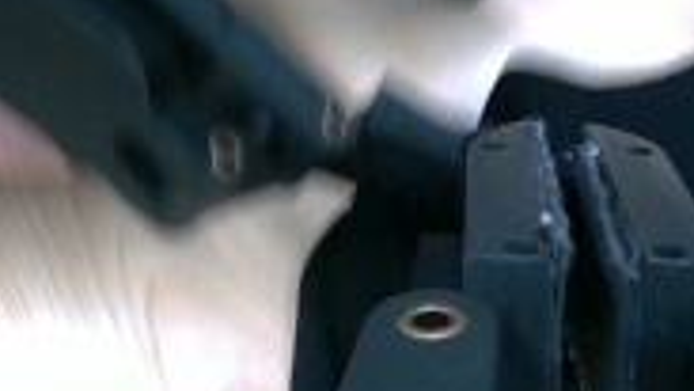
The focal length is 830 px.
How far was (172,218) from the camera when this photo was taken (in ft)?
0.47

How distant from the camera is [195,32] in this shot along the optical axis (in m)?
0.14

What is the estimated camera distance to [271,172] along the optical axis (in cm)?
14.2

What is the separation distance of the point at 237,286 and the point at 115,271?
0.091 ft

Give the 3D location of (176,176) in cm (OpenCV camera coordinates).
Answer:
(-2.6, -0.3, 13.7)

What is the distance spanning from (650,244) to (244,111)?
83 mm

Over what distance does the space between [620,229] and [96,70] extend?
83 millimetres

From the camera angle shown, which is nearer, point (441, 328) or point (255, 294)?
point (441, 328)

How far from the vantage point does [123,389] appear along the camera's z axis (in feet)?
0.58

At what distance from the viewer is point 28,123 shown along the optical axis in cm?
14.0

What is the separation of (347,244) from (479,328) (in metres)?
0.11

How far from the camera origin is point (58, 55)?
0.13 m

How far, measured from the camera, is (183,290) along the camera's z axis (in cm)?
18.7

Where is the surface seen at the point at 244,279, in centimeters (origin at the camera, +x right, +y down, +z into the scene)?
(-2.1, 1.8, 18.6)

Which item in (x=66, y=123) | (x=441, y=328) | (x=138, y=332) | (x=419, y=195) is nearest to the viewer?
(x=441, y=328)

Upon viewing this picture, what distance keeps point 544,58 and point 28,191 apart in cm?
12.8

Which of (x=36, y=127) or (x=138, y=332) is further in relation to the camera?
(x=138, y=332)

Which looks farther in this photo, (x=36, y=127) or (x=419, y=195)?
(x=419, y=195)

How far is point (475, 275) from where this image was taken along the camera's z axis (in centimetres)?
7.6

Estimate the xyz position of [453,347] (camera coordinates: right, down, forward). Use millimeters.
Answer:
(9, 13, 68)

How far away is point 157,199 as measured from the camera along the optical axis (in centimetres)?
14.3

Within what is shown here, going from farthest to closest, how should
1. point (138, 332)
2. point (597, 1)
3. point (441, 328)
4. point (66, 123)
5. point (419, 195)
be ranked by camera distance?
point (597, 1) > point (138, 332) > point (419, 195) > point (66, 123) > point (441, 328)

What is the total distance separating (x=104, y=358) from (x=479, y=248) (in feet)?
0.41
